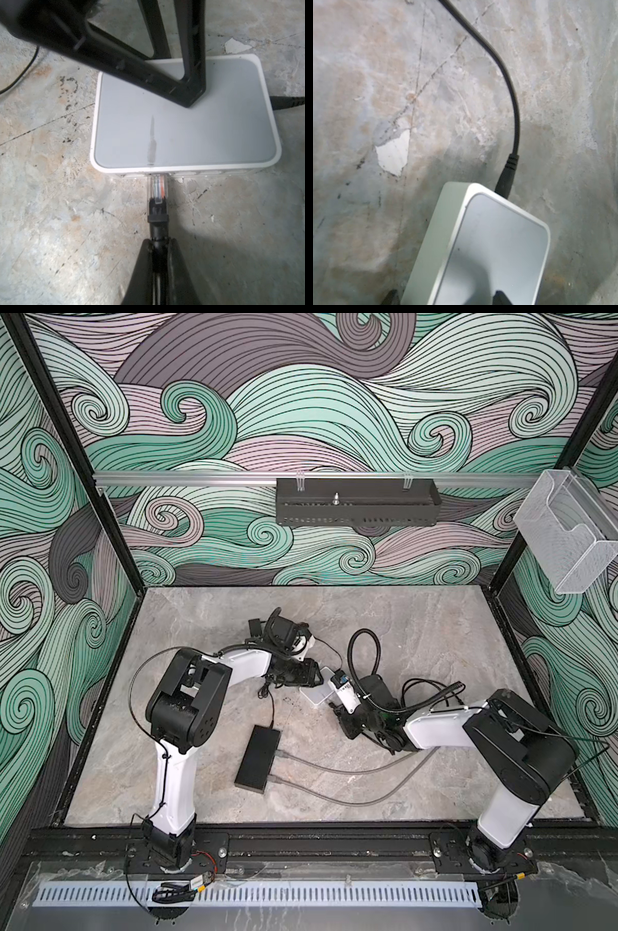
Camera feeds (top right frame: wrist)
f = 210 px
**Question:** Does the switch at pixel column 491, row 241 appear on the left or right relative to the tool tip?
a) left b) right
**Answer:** b) right

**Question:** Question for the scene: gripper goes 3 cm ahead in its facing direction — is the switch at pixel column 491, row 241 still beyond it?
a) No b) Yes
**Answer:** a) No

